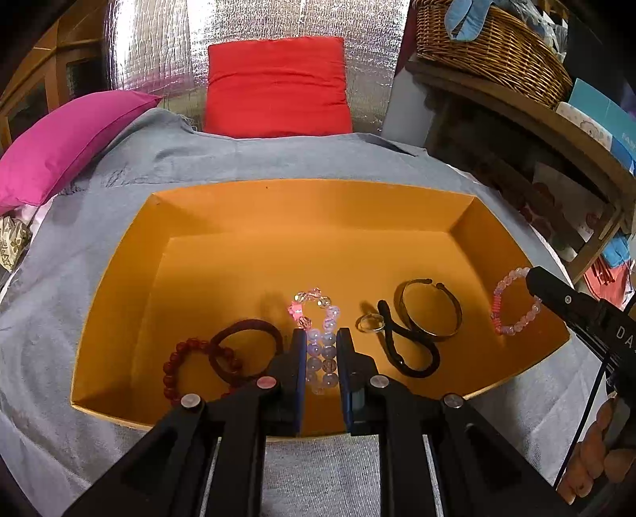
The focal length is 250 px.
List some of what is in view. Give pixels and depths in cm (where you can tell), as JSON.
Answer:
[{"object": "red bead bracelet", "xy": [175, 358]}, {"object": "wicker basket", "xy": [493, 44]}, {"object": "black tie", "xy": [402, 354]}, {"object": "orange box", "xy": [302, 215], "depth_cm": 24.0}, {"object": "ring", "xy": [370, 322]}, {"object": "dark red hair tie", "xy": [247, 346]}]

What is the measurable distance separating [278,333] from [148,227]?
15.6 cm

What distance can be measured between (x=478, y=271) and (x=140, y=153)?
0.542 meters

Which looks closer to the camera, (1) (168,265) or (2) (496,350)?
(2) (496,350)

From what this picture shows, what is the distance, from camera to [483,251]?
0.238 meters

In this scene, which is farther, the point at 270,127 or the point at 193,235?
the point at 270,127

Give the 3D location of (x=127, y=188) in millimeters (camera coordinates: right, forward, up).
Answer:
(-303, 283, 134)

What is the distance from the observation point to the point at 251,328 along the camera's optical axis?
17.2cm

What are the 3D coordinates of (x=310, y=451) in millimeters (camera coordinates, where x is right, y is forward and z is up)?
(-5, 125, -114)

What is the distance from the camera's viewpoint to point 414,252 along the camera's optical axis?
0.251 metres

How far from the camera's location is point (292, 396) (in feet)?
0.230

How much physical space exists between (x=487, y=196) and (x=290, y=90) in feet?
1.762

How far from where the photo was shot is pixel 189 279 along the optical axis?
0.202 meters

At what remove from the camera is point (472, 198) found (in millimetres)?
244

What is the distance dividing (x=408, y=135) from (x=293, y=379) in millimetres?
1036

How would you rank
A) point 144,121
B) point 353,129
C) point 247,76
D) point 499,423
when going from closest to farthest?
point 499,423
point 144,121
point 247,76
point 353,129

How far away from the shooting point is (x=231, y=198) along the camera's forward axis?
0.212m

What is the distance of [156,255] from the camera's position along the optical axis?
0.670 ft
